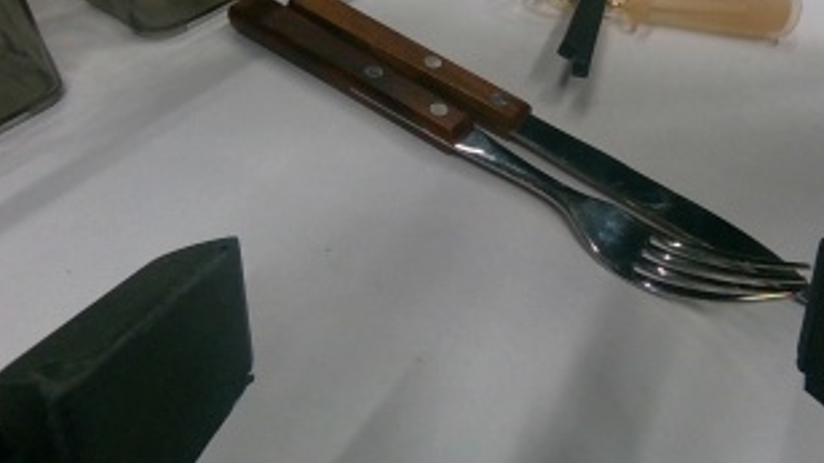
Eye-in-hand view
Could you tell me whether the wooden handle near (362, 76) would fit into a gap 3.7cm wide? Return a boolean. true
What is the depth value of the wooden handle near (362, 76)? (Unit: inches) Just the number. 8
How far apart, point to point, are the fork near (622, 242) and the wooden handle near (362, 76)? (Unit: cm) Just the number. 10
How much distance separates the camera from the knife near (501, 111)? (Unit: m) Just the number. 0.19
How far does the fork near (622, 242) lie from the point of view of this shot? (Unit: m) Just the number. 0.17
